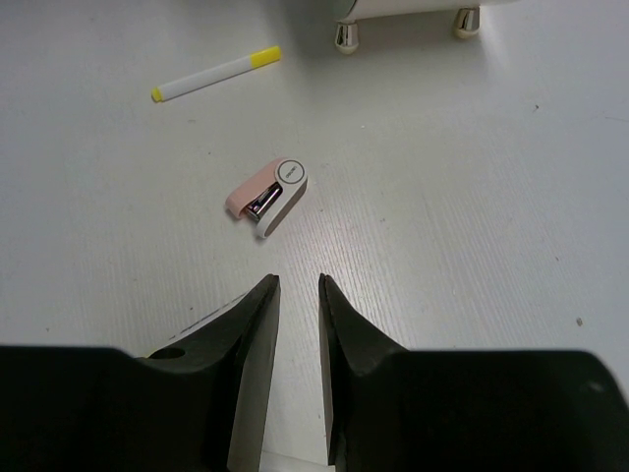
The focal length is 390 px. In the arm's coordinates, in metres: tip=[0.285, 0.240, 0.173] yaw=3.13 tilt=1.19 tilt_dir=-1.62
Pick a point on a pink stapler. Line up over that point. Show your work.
Pink stapler: at (271, 192)
Going straight down, the gripper lands at: (284, 322)
Offset right in the picture ~ -0.014 m
Offset up in the picture ~ 0.099 m
Picture right, in the arm's axes = (cos(yaw), sin(yaw)) = (cos(3.13), sin(3.13)) = (-1.000, 0.012)
Picture up, in the arm's axes = (-sin(yaw), cos(yaw)) = (-0.012, -1.000)
Move = offset right * picture right + offset up * picture up = -0.014 * (-1.000, 0.012) + 0.099 * (-0.012, -1.000) = (0.013, -0.099) m
Goal = tip + move = (0.285, 0.240) + (0.013, -0.099) = (0.298, 0.141) m
Length of the move = sqrt(0.013**2 + (-0.099)**2) = 0.100 m
Lined up to begin with (within 0.02 m)? 0.100 >= 0.02, so no
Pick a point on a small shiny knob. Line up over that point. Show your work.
Small shiny knob: at (468, 17)
Going straight down, the gripper lands at: (284, 322)
Offset right in the picture ~ 0.167 m
Offset up in the picture ~ 0.291 m
Picture right, in the arm's axes = (cos(yaw), sin(yaw)) = (cos(3.13), sin(3.13)) = (-1.000, 0.012)
Picture up, in the arm's axes = (-sin(yaw), cos(yaw)) = (-0.012, -1.000)
Move = offset right * picture right + offset up * picture up = 0.167 * (-1.000, 0.012) + 0.291 * (-0.012, -1.000) = (-0.170, -0.289) m
Goal = tip + move = (0.285, 0.240) + (-0.170, -0.289) = (0.115, -0.049) m
Length of the move = sqrt((-0.170)**2 + (-0.289)**2) = 0.335 m
Lined up to begin with (within 0.02 m)? 0.335 >= 0.02, so no
